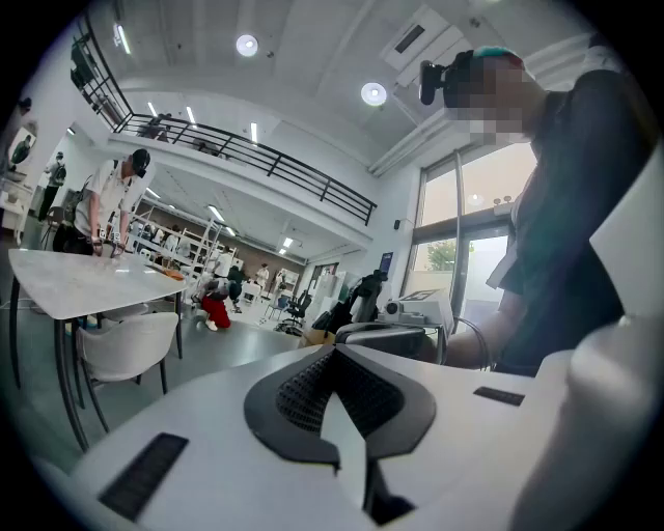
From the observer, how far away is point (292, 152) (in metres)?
3.357

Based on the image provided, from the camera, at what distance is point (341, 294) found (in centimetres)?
342.0

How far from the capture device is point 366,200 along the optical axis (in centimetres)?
391.2

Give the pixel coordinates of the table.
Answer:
[73,285]

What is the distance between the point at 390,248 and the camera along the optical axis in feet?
9.774

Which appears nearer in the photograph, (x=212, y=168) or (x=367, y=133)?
(x=212, y=168)

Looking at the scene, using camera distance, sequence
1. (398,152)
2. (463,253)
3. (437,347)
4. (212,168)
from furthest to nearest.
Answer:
(398,152) → (212,168) → (463,253) → (437,347)

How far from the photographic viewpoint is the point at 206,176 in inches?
95.26

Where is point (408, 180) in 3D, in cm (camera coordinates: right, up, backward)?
(176.3, 200.4, -313.5)

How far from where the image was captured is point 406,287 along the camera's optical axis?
8.886ft

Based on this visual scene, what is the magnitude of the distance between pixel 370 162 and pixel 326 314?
4427 millimetres

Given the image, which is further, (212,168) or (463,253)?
(212,168)

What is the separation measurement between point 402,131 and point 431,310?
489.9cm

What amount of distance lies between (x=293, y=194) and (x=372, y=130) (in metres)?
2.971

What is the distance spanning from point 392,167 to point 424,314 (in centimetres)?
478.7

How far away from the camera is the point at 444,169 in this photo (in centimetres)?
269.6

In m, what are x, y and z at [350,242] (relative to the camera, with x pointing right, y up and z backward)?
(0.433, 0.602, -3.647)

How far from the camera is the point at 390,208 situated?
3.409 meters
